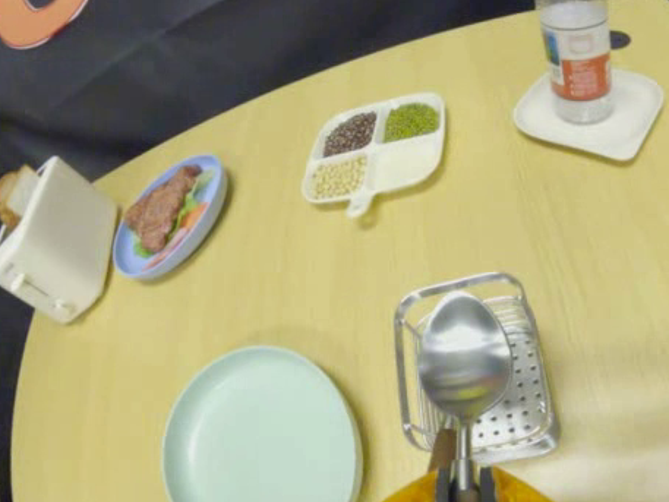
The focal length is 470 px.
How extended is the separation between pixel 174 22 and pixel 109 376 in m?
0.665

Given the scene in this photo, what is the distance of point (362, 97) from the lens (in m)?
0.598

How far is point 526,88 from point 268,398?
1.466 feet

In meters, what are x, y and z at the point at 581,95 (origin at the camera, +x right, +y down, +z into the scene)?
(0.209, -0.164, 0.358)

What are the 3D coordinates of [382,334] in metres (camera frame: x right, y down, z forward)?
(0.036, 0.074, 0.361)

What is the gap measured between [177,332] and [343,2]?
0.643 metres

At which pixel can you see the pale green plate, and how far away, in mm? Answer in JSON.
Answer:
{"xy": [259, 454], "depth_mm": 343}

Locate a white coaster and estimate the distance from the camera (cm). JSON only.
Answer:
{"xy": [590, 116], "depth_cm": 37.6}

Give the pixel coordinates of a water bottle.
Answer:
(573, 25)

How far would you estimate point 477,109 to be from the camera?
480mm

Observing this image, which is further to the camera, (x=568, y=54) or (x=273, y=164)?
(x=273, y=164)

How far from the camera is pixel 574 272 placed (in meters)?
0.312

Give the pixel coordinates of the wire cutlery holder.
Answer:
(527, 388)

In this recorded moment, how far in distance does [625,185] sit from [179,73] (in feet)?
2.624

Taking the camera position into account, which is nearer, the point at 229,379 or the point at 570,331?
the point at 570,331

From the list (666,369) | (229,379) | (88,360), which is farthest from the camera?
(88,360)

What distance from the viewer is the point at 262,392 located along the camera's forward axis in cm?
37.4

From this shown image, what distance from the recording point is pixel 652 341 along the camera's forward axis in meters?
0.252

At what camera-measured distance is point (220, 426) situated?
37.5cm

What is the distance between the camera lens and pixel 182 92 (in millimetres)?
845

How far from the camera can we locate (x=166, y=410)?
0.425m
